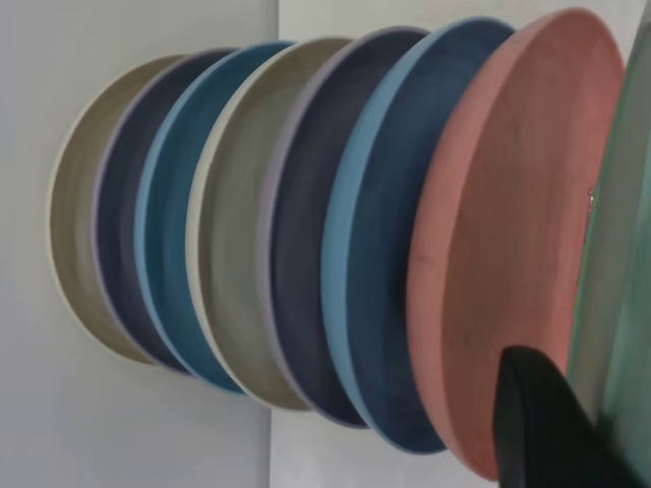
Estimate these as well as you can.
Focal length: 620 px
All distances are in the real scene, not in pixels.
The straight-line distance between point [429, 347] and point [445, 301] is 0.7in.
The straight-line distance between point [333, 26] and point [577, 65] is 10.0in.
The straight-line distance between point [22, 371] and point [471, 408] is 11.9in.
